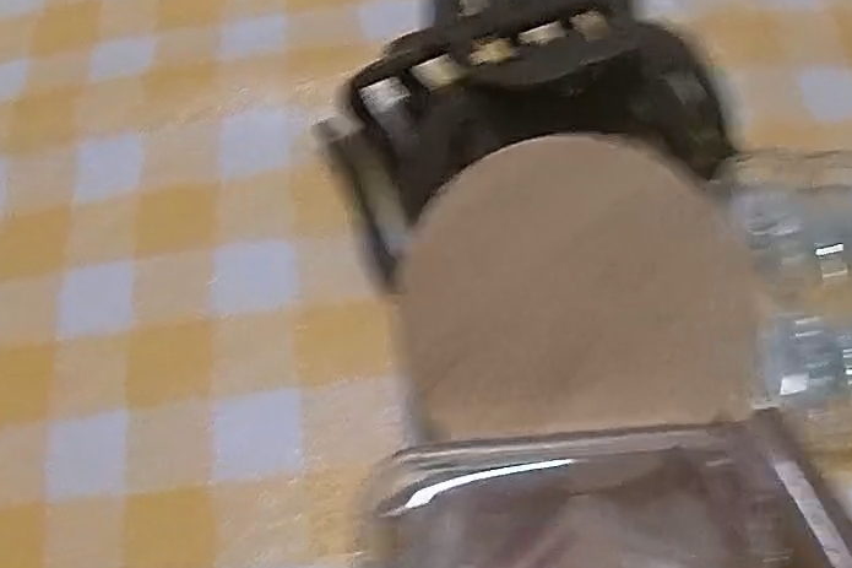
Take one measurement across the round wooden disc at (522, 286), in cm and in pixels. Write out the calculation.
Physical size ≈ 6.6 cm
Edges: (396, 296), (751, 269)
Size in the image = √((751 - 396)² + (296 - 269)²) = 356 px
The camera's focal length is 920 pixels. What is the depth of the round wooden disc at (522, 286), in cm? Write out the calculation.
Distance = focal length · physical size / size in the image = 920 · 6.6 / 356 = 17.1 cm
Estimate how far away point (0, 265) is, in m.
0.198
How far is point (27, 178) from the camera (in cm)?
20.8
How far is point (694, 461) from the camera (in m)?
0.146
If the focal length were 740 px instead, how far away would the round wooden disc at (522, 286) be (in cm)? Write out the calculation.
Distance = focal length · physical size / size in the image = 740 · 6.6 / 356 = 13.7 cm
